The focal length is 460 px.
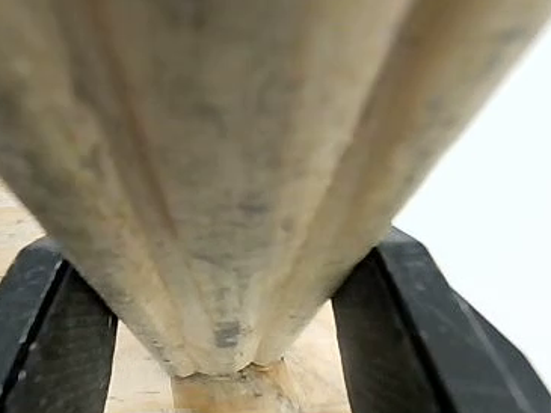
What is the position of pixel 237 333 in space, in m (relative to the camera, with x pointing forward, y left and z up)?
(0.085, 0.007, -0.024)

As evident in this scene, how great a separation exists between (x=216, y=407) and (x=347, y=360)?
0.058 meters

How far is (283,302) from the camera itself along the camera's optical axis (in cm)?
7.9

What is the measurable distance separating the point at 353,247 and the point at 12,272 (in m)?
0.050

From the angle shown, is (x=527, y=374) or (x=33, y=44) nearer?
(x=33, y=44)

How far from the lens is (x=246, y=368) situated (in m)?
0.124

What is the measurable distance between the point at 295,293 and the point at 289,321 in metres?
0.015

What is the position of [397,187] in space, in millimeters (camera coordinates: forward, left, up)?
(56, -14, 2)

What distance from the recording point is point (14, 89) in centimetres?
3.7

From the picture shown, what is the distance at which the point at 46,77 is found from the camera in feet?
0.124

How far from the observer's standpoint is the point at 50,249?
0.220ft

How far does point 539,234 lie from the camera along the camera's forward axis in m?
0.194

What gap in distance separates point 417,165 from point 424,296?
2.0cm

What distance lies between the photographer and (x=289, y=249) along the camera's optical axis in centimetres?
6.3

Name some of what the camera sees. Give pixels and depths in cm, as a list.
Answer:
- notch (216, 392): 12.2 cm

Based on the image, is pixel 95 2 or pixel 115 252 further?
pixel 115 252

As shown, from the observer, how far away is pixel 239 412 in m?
0.122
